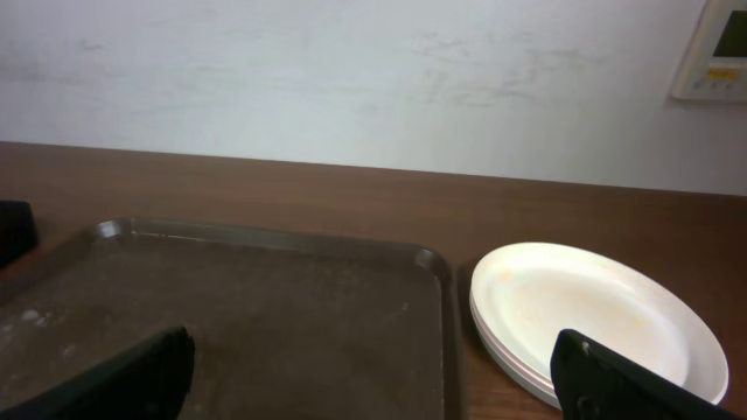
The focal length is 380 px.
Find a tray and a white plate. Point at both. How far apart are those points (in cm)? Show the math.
Tray: pixel (318, 314), depth ≈ 33.9 cm
White plate: pixel (551, 287), depth ≈ 36.5 cm
Difference across the image ≈ 22.3 cm
Depth difference = 36.5 − 33.9 = 2.6 cm
Total distance = √(difference across the image² + depth difference²) = √(22.3² + 2.6²) = 22.5 cm
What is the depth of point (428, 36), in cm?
53.4
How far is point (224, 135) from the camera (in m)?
0.642
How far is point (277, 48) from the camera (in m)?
0.566
